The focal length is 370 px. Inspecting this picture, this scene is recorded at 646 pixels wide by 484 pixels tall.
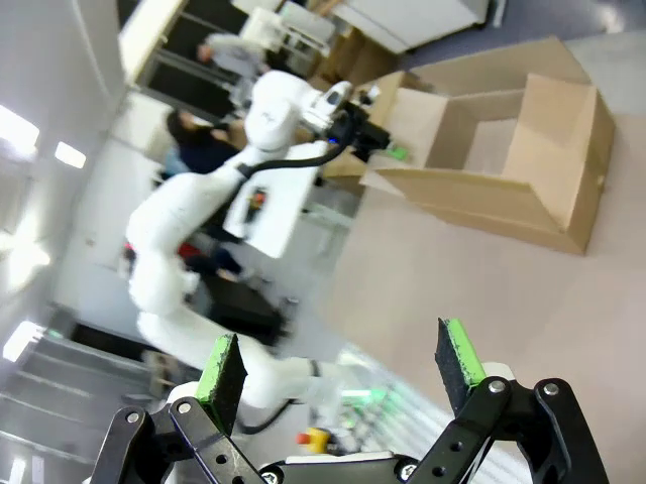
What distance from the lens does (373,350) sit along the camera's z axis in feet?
2.699

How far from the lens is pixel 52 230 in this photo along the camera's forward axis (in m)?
3.671

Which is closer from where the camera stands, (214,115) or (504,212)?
(504,212)

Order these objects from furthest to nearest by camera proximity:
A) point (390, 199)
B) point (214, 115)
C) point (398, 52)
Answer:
point (214, 115), point (398, 52), point (390, 199)

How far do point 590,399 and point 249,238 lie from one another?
1.834 meters

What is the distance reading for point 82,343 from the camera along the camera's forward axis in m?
4.342

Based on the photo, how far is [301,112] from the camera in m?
0.728

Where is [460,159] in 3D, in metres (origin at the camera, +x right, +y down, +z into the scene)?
(0.302, -0.198, 0.760)

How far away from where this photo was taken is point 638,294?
37.8 centimetres

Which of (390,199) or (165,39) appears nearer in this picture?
(390,199)

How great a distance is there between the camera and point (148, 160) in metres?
5.285

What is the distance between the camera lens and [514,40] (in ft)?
5.963

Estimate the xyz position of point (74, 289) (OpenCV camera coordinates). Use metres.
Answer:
(-3.932, 0.639, 4.851)

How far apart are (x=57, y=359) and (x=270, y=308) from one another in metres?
3.038

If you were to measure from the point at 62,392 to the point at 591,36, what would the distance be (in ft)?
17.703

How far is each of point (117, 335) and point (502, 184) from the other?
6110mm

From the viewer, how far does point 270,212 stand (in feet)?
6.251
